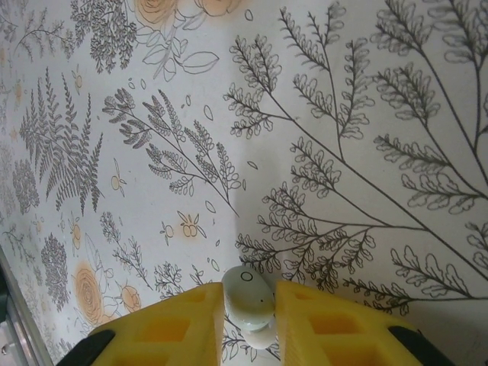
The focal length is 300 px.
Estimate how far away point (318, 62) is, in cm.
8.7
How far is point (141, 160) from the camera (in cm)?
14.8
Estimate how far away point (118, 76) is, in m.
0.156
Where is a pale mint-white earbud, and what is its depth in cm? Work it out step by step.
Pixel: (248, 295)
Opposite edges: (243, 266), (255, 337)
Span in the image = √((255 − 243)² + (337 − 266)²) = 72 px
Physical span ≈ 2.4 cm
Distance from the camera = focal length × physical span / span in the image = 300 × 2.4 / 72 = 10.0 cm
